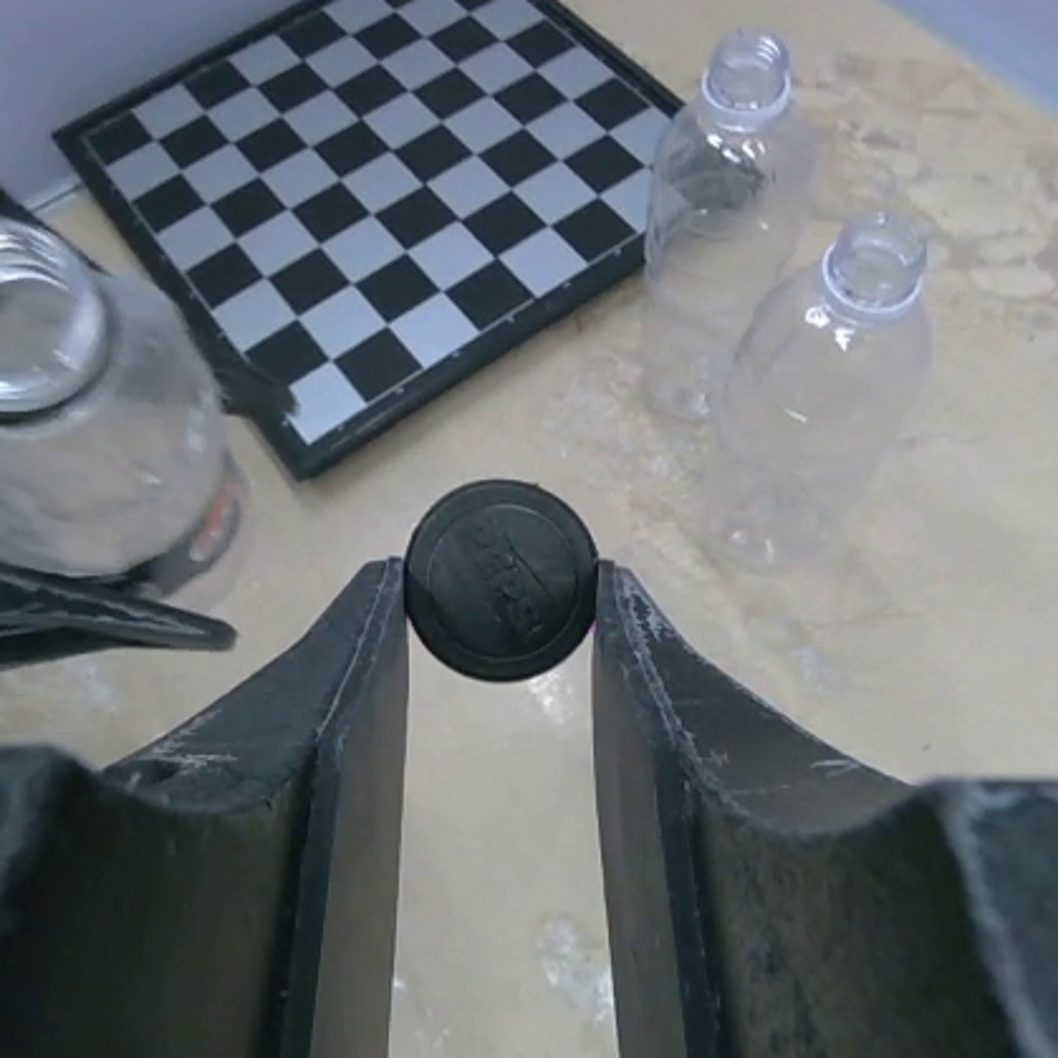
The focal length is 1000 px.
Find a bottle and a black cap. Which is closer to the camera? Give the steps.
Bottle: pixel (832, 364), depth ≈ 32.7 cm
Black cap: pixel (501, 589), depth ≈ 14.4 cm
Comparison: 14.4 < 32.7
Closer: black cap
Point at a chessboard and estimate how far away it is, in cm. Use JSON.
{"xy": [387, 180], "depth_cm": 57.7}
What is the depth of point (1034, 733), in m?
0.428
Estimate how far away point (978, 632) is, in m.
0.451
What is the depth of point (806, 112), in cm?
61.3
